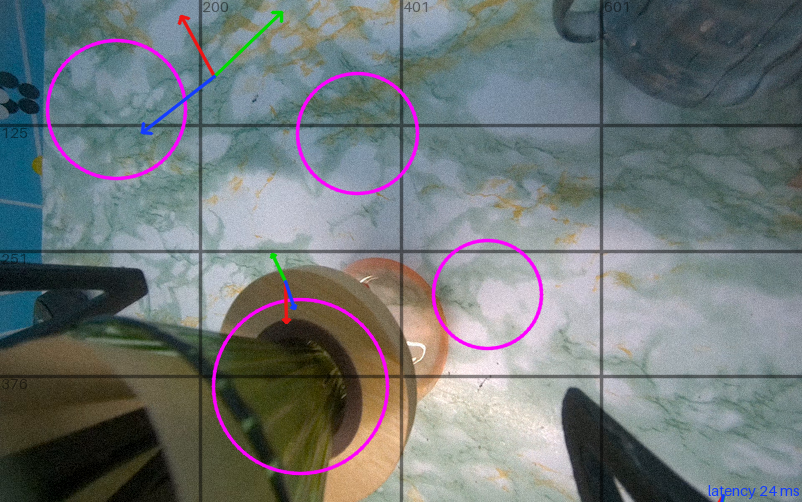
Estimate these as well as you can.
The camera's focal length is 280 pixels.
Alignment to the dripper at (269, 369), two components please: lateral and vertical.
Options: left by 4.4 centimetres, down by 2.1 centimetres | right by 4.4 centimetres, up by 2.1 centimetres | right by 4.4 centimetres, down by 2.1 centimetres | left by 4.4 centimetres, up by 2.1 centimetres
left by 4.4 centimetres, up by 2.1 centimetres
